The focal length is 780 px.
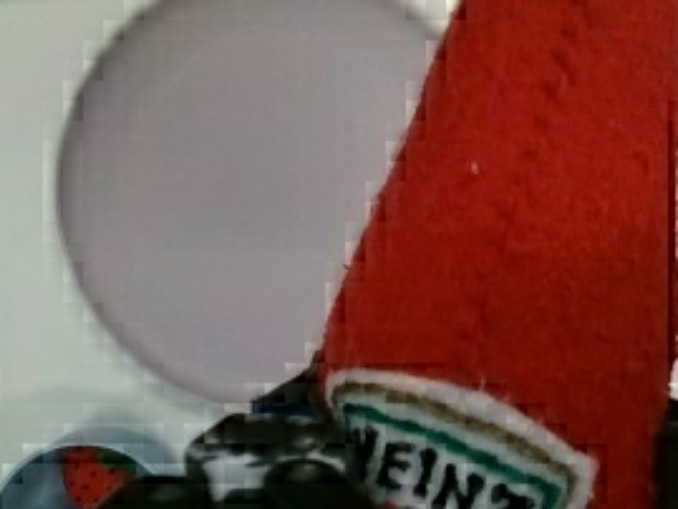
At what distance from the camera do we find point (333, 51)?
425mm

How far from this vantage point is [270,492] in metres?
0.104

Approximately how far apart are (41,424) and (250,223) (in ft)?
0.531

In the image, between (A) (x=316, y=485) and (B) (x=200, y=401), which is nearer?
(A) (x=316, y=485)

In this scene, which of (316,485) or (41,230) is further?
(41,230)

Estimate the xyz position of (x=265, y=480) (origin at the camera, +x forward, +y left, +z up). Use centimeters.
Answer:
(10.7, 1.0, -3.1)

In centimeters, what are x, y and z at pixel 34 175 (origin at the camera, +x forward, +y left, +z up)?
(42.8, 17.0, 4.4)

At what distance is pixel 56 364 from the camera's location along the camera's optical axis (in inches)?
16.88

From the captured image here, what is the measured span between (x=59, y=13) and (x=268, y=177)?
0.147 m

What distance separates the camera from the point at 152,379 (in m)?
0.432

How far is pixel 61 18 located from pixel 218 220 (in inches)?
5.55

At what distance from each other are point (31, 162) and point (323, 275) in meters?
0.175

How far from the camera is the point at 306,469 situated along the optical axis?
0.108 meters

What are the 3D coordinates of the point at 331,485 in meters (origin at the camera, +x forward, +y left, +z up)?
(0.106, 0.001, -0.031)

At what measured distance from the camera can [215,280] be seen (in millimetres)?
433

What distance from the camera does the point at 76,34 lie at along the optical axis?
427 millimetres

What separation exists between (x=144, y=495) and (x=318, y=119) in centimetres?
34.6

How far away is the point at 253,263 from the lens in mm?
434

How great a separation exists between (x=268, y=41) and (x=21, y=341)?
0.215 metres

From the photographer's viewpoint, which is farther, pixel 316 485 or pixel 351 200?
pixel 351 200

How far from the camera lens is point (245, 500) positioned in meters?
0.110
